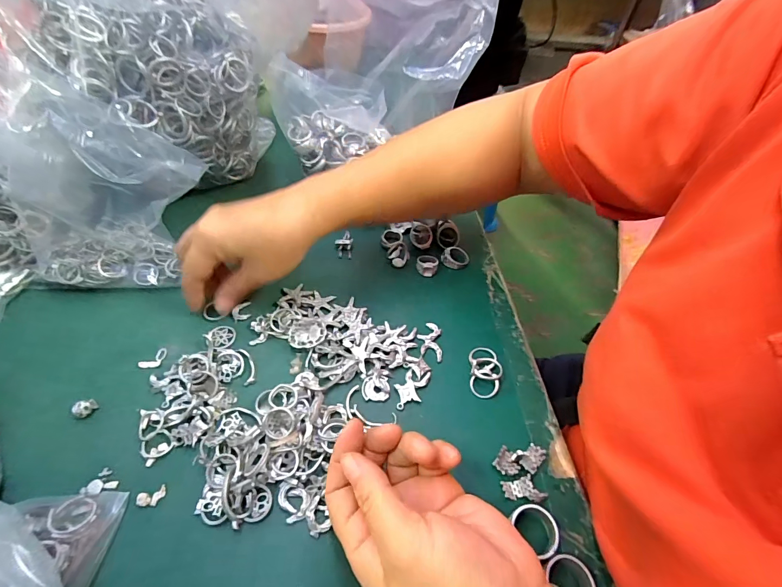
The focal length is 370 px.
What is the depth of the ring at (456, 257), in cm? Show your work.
Edge pixels: (440, 258), (469, 258)
Actual size ≈ 2.9 cm
Size in pixels = 469 - 440 = 29 px
Depth = focal length × actual size / size in pixels = 370 × 2.9 / 29 = 37.0 cm
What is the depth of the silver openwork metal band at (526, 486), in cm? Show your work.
Edge pixels: (503, 493), (547, 494)
Actual size ≈ 2.9 cm
Size in pixels = √((547 - 503)² + (494 - 493)²) = 44 px
Depth = focal length × actual size / size in pixels = 370 × 2.9 / 44 = 24.4 cm
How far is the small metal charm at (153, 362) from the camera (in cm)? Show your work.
Edge pixels: (138, 367), (167, 349)
Actual size ≈ 2.6 cm
Size in pixels = √((167 - 138)² + (367 - 349)²) = 34 px
Depth = focal length × actual size / size in pixels = 370 × 2.6 / 34 = 28.3 cm
